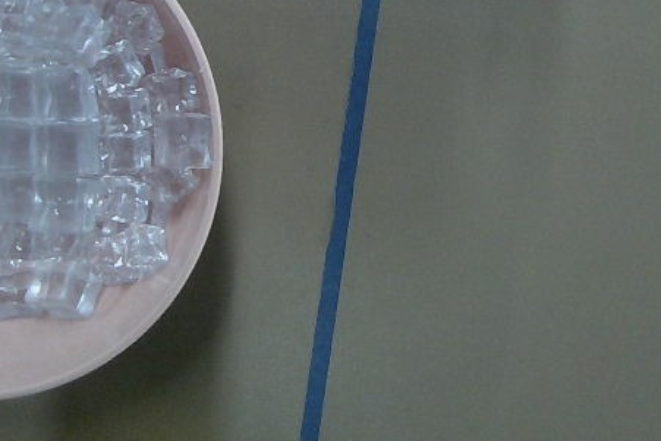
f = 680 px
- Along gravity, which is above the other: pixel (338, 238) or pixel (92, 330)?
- Pixel (92, 330)
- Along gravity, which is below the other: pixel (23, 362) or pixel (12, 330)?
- Pixel (12, 330)
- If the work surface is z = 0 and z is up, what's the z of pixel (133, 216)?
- 5.1 centimeters
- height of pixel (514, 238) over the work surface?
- 0.0 centimeters
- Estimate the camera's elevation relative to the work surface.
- 36.2 centimeters
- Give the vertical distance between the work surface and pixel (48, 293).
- 5.6 centimeters
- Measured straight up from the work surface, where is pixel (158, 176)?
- 5.0 centimeters
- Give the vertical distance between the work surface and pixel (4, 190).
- 6.2 centimeters
